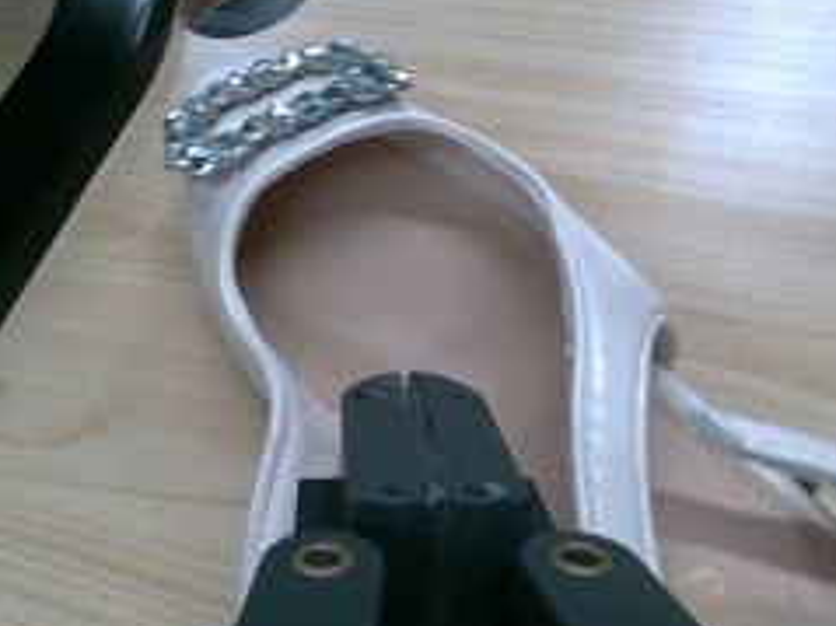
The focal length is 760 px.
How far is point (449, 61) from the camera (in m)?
0.23
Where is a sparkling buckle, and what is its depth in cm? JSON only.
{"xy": [369, 82], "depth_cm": 17.7}
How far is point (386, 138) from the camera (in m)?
0.19
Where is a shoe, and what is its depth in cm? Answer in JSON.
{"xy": [393, 250], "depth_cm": 19.3}
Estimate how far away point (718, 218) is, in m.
0.19
